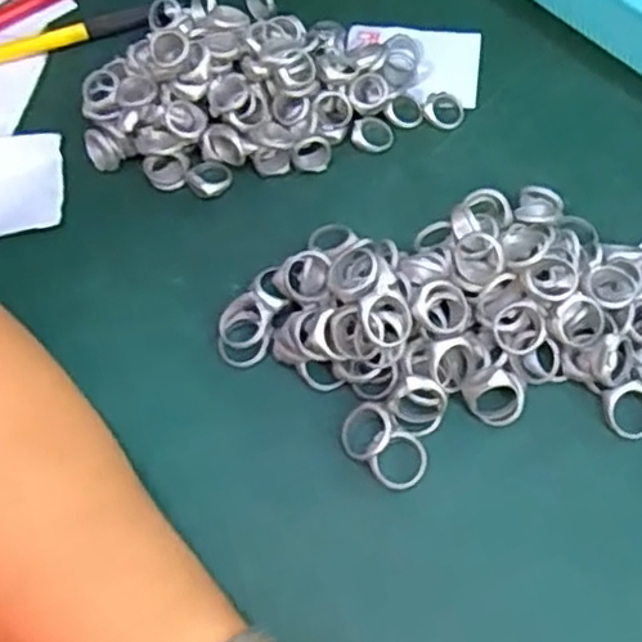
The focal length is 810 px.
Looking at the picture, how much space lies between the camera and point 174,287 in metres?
0.39

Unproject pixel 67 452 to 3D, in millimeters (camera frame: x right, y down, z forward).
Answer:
(-74, 38, 269)

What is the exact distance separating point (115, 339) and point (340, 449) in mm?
114

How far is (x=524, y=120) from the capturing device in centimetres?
41.4

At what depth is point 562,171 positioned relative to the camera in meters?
0.40

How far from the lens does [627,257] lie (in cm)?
35.1

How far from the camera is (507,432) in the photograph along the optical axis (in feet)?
1.13

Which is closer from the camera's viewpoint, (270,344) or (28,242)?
(270,344)

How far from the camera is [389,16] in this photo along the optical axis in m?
0.46

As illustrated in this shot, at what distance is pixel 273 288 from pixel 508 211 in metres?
0.11

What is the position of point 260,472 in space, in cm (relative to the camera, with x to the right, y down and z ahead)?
(-2.2, 6.0, 34.8)

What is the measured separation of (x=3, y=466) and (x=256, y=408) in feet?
0.39

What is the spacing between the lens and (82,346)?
387 millimetres

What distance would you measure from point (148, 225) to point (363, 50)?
0.14 m

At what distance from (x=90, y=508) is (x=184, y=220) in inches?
7.31

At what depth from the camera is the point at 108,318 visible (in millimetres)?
391

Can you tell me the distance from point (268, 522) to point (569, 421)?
0.13 metres

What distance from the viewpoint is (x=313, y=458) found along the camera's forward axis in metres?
0.35

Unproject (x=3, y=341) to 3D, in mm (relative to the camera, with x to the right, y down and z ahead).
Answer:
(-100, 5, 286)

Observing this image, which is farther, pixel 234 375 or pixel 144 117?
pixel 144 117
